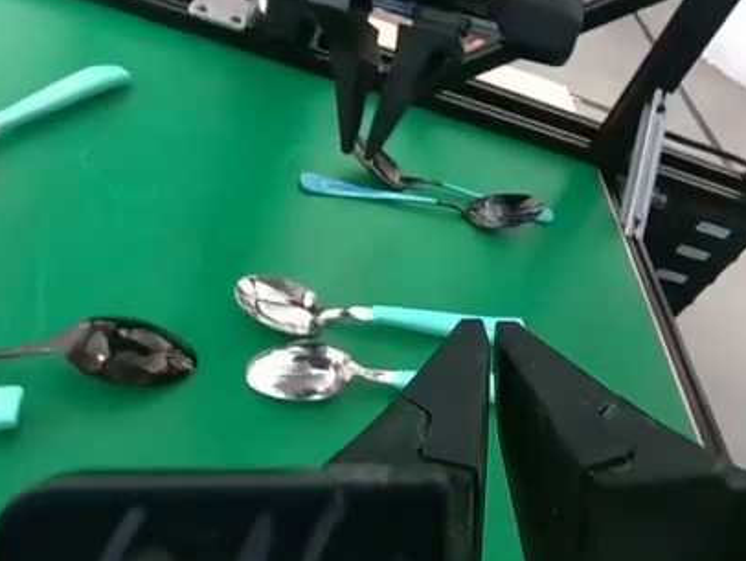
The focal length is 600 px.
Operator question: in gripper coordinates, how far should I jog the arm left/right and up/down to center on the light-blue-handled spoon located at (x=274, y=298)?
4.2 in to the left / 3.7 in down
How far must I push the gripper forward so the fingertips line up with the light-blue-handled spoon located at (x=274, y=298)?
8.6 in
